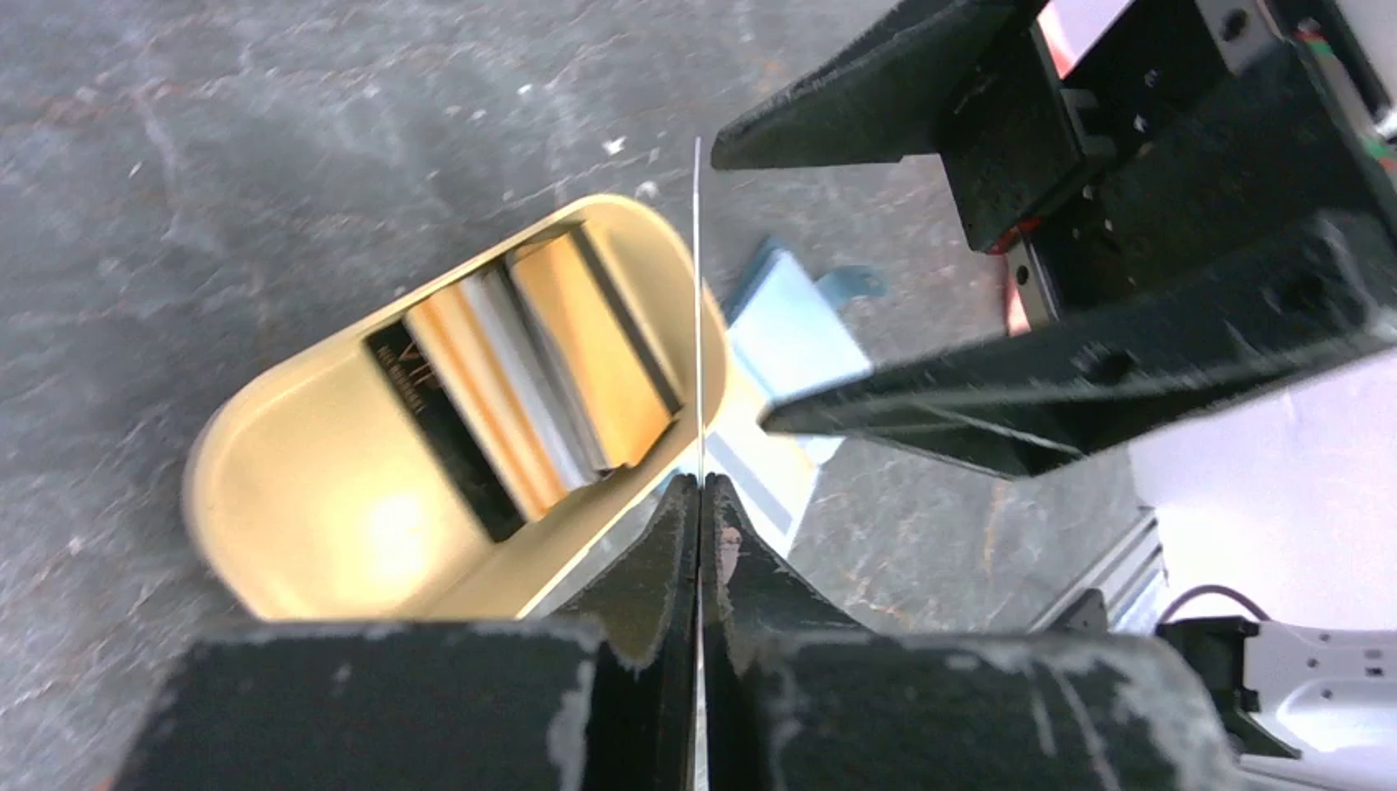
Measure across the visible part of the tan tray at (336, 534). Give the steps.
Real size ≈ 18.9 cm
Opposite edges: (228, 584), (693, 329)
Apparent size = sqrt((693 - 228)^2 + (584 - 329)^2) = 530 px
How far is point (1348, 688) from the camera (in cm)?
40.3
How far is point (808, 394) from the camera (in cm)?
17.7
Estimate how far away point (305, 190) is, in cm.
23.3
